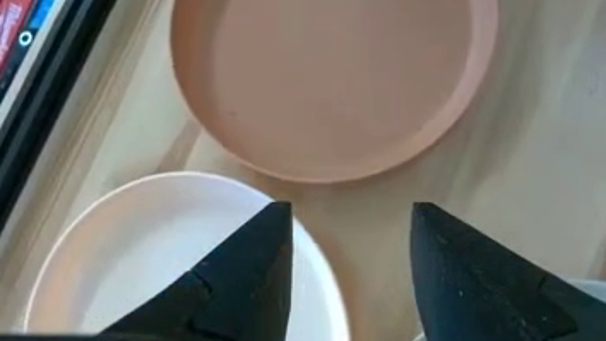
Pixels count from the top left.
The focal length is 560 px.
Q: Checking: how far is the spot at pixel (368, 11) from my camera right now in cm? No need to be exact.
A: about 32 cm
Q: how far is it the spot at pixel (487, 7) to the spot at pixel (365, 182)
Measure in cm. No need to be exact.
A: about 12 cm
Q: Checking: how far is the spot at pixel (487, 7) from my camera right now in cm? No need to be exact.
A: about 29 cm
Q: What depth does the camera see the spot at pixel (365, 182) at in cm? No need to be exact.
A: about 31 cm
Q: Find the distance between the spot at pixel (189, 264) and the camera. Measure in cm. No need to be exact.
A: about 33 cm
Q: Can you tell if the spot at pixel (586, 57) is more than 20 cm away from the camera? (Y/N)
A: Y
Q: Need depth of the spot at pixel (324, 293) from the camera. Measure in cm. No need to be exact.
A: about 30 cm
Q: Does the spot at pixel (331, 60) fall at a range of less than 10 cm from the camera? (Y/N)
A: N
